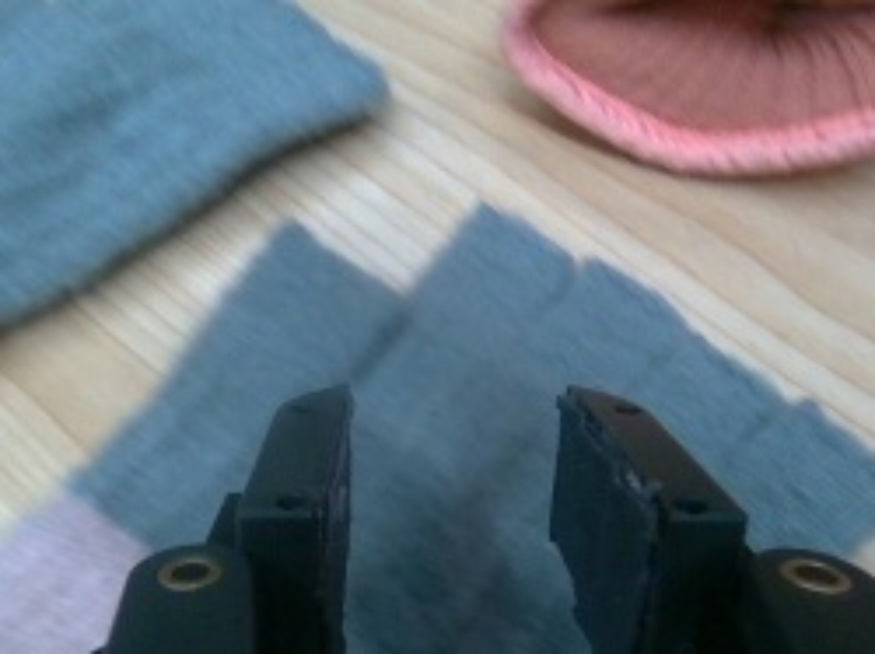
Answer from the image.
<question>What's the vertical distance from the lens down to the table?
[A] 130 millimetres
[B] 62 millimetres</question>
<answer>A</answer>
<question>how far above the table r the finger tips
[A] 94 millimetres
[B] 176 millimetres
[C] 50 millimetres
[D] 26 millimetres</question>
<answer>D</answer>
